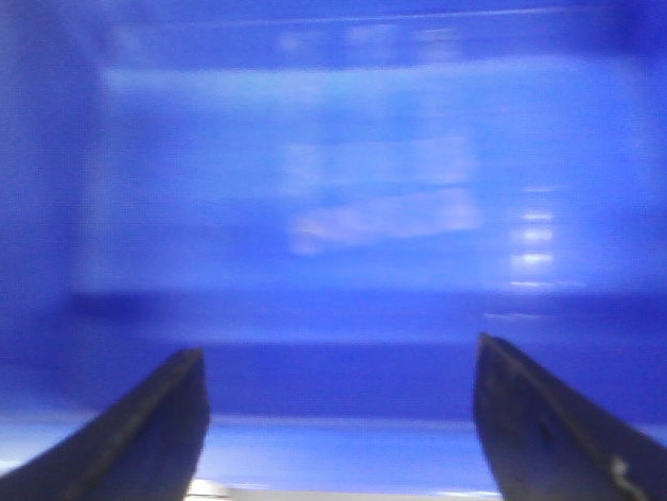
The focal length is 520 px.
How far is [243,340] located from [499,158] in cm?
20.8

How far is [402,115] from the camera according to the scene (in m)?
0.36

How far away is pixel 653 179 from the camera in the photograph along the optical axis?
330mm

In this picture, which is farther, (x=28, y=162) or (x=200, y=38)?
(x=200, y=38)

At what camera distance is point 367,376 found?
32.5cm

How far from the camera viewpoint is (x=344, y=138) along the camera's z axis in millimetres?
363

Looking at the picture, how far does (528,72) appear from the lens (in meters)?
0.36

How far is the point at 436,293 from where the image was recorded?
0.34 meters

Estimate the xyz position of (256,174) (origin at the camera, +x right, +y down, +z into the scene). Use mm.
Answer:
(-55, -53, 365)

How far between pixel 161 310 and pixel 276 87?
6.95 inches

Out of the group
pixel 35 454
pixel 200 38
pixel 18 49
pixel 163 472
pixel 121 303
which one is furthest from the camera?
pixel 200 38

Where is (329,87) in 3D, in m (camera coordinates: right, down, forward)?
(-0.003, -0.117, 0.372)

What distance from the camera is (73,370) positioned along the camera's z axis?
1.102 feet

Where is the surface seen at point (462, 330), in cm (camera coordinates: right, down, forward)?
(8.1, 5.0, 32.7)

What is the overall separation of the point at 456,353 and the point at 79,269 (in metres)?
0.25

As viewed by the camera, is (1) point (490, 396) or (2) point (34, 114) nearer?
(1) point (490, 396)

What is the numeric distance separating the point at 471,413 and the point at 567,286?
10.0cm

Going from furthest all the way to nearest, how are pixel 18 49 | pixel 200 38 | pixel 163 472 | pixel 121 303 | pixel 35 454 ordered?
1. pixel 200 38
2. pixel 121 303
3. pixel 18 49
4. pixel 35 454
5. pixel 163 472

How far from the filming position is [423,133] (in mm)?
357

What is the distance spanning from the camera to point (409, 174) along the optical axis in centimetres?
35.3

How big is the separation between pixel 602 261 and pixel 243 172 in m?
0.24

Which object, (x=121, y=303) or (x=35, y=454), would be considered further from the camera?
(x=121, y=303)

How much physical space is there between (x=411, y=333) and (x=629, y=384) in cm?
12.9
